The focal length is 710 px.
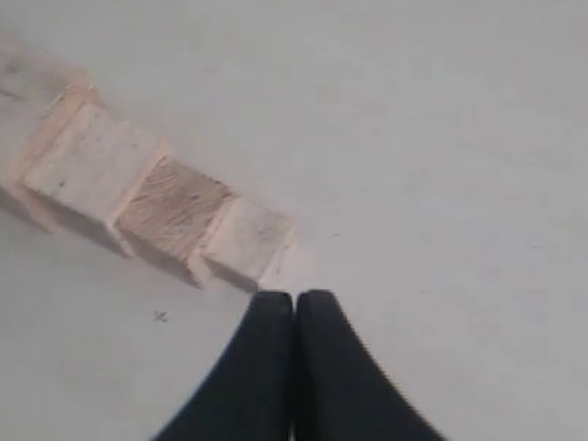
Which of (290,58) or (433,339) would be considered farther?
(290,58)

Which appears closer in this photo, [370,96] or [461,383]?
[461,383]

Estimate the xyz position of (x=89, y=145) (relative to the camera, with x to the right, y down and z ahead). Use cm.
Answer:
(-11.8, -4.3, 40.8)

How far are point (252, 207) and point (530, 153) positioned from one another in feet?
0.583

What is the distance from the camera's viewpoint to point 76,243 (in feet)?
1.517

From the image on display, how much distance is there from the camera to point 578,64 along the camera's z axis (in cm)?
46.4

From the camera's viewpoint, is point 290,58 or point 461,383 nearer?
point 461,383

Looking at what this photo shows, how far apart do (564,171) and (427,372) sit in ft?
0.489

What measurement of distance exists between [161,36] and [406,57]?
7.11 inches

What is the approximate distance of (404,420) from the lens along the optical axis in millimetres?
82

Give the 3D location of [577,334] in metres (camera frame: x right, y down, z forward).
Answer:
(0.154, 0.062, 0.401)

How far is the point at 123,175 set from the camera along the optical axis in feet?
1.314

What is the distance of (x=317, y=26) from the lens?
50.3 centimetres

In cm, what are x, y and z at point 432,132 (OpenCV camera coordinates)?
(9.0, -5.7, 45.9)

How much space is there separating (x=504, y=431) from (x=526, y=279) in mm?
84

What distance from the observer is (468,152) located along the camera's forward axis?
450 mm

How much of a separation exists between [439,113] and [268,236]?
148 millimetres

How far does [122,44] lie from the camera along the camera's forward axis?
52.0 cm

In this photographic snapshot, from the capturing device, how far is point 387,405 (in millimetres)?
85

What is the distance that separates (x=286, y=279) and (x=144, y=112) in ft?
0.527

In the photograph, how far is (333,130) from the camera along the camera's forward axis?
1.537ft
